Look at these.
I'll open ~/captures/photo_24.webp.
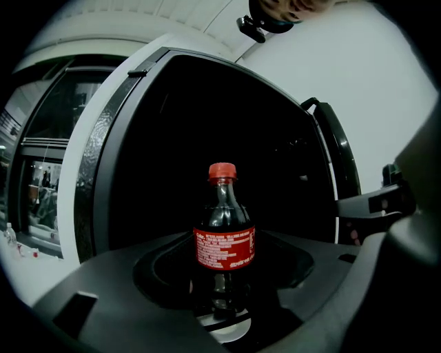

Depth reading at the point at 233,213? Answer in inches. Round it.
3 inches
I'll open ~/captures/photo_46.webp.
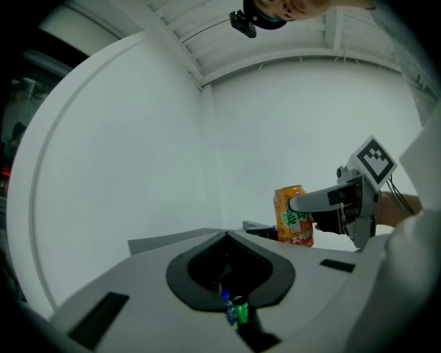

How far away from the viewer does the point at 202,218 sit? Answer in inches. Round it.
30 inches
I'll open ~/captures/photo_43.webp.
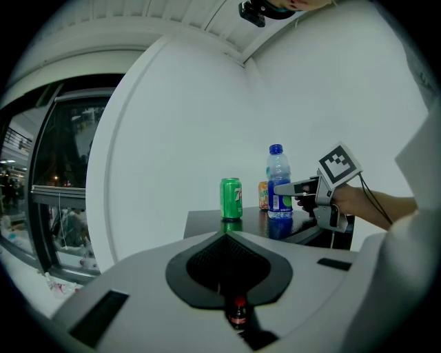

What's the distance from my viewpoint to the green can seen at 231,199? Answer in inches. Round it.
11 inches
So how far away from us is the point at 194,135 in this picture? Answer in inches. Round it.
21 inches
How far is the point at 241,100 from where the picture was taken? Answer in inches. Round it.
30 inches
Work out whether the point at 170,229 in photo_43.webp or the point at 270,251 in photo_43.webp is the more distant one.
the point at 170,229 in photo_43.webp
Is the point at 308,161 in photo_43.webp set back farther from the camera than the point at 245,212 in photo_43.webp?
yes
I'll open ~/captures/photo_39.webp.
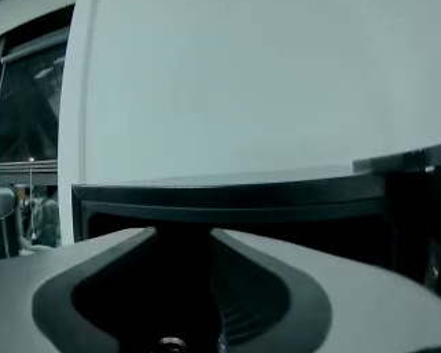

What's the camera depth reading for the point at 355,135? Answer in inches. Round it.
24 inches
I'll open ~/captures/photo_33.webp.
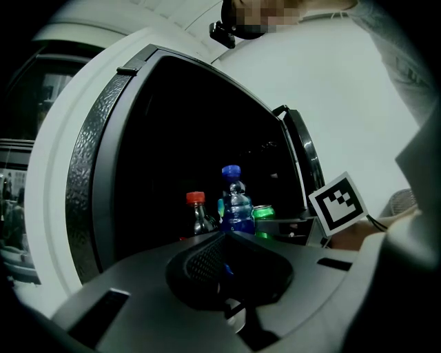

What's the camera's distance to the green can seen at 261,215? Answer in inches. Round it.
8 inches
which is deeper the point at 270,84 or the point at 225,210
the point at 270,84
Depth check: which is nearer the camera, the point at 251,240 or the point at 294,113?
the point at 251,240
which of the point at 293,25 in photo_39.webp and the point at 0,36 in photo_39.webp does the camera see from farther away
the point at 0,36 in photo_39.webp
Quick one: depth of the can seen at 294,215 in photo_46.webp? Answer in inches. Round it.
6 inches
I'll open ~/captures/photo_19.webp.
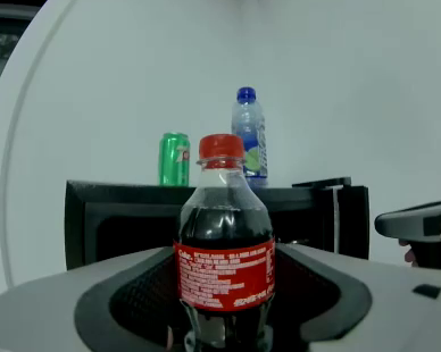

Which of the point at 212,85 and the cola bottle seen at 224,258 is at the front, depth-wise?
the cola bottle seen at 224,258
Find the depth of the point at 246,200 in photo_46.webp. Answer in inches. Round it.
30 inches
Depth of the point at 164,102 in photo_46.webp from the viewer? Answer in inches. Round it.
24 inches
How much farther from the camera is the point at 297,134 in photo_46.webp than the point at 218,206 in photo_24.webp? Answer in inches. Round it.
25 inches
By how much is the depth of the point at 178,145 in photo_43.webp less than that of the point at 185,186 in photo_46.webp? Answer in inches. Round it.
8 inches
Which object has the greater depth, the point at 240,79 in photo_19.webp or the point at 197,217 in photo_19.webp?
the point at 240,79 in photo_19.webp
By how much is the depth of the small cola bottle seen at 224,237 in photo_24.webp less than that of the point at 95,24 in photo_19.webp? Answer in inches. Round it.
14 inches
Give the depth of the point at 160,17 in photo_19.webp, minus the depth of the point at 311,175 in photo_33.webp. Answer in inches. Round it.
15 inches
